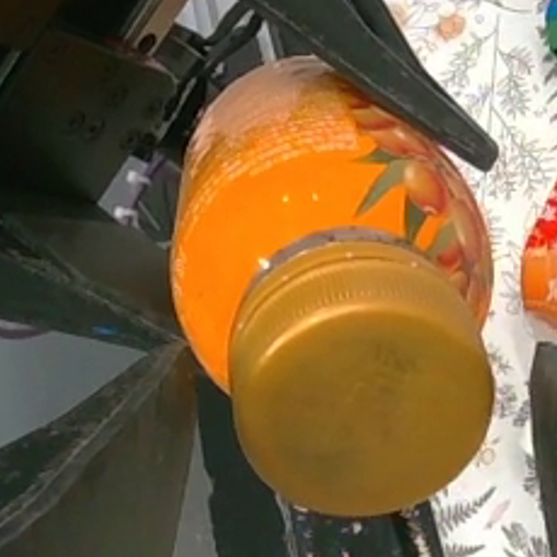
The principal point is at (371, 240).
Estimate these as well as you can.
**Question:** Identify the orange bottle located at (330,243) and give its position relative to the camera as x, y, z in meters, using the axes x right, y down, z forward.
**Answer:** (-0.007, 0.000, 0.155)

